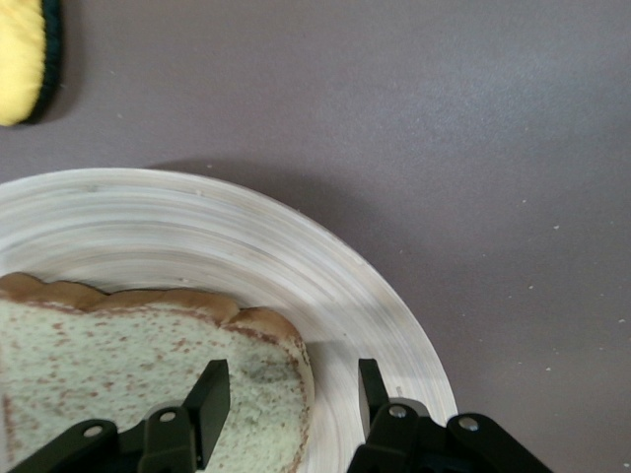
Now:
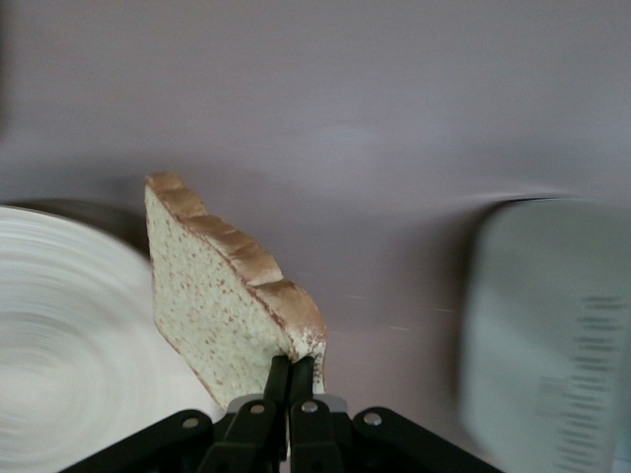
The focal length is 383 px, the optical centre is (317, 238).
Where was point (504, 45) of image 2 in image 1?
out of view
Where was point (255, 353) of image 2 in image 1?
moved
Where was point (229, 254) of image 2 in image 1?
moved
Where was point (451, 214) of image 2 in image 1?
out of view
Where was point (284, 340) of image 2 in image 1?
moved
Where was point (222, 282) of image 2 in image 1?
moved
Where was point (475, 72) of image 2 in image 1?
out of view
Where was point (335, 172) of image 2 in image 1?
[588, 39]
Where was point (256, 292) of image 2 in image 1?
moved
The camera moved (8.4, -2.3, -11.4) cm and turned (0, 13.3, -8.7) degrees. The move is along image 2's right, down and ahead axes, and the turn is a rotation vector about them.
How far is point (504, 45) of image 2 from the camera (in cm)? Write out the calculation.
In image 1: out of view, so can't triangulate
Depth by eye: about 33.2 cm
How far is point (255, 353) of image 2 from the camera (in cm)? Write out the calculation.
In image 1: it moved, so can't triangulate
Depth by eye: about 16.5 cm
